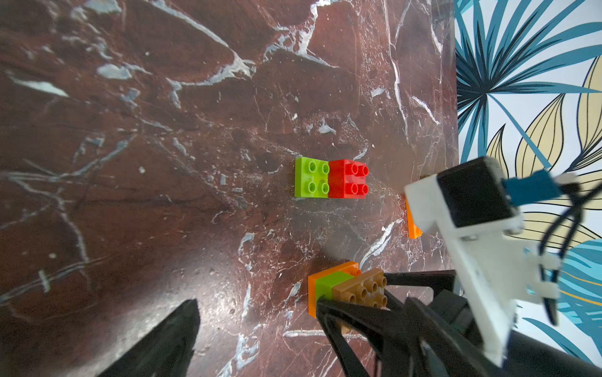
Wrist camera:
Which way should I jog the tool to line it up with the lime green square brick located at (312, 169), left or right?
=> right
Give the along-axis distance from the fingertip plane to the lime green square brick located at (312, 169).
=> 11 centimeters
